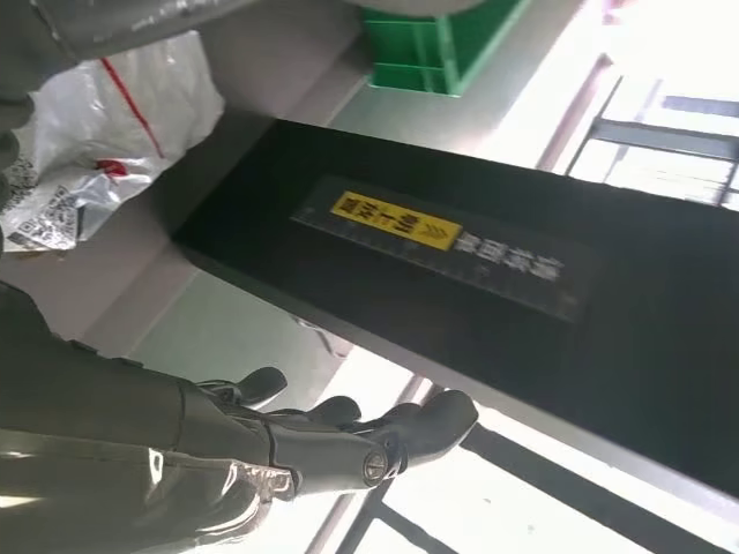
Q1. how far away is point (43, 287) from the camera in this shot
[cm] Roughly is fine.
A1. 30

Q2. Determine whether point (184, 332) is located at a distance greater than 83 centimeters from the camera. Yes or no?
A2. No.

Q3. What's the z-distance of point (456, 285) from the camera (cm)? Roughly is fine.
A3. 28

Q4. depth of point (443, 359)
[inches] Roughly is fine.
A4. 10

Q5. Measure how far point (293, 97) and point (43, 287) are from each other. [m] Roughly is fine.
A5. 0.24

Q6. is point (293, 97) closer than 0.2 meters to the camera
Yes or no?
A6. No.

